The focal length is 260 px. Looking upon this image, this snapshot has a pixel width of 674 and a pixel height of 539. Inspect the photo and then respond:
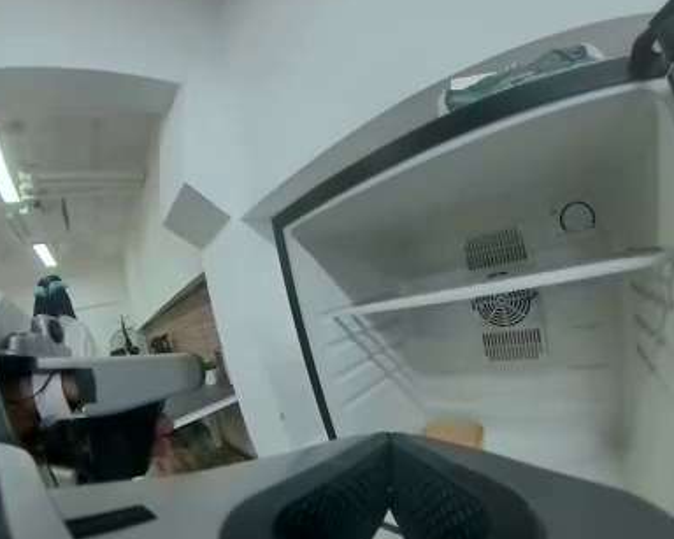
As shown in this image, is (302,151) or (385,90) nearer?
(385,90)

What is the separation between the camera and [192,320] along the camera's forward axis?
2174mm

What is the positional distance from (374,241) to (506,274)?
0.209 metres

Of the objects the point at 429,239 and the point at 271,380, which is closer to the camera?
the point at 429,239

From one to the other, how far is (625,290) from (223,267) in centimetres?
119.5

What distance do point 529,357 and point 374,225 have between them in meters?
0.299

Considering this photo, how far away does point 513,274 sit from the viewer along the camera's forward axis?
1.050 feet

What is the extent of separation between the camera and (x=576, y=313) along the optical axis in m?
0.261

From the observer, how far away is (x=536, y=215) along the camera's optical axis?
294 millimetres

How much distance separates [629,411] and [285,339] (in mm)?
998

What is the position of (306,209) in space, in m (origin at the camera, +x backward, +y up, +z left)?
(-0.299, 0.066, 0.034)

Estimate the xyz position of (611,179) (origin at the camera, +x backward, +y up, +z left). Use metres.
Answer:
(-0.193, 0.114, -0.291)

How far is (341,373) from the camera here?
333 millimetres

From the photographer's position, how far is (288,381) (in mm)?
949

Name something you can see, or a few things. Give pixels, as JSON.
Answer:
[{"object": "wire shelf", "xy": [513, 283]}]

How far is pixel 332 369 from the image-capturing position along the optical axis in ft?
1.068

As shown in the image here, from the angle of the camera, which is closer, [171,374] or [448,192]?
[171,374]

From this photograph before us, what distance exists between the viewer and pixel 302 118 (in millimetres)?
705
